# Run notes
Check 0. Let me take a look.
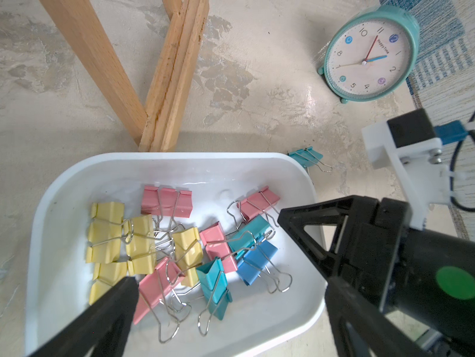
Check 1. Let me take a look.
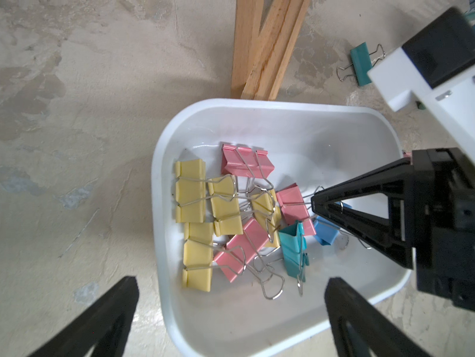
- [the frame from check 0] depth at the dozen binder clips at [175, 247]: 21 centimetres
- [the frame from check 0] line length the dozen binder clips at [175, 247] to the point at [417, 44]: 39 centimetres
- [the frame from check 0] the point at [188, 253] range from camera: 20 centimetres
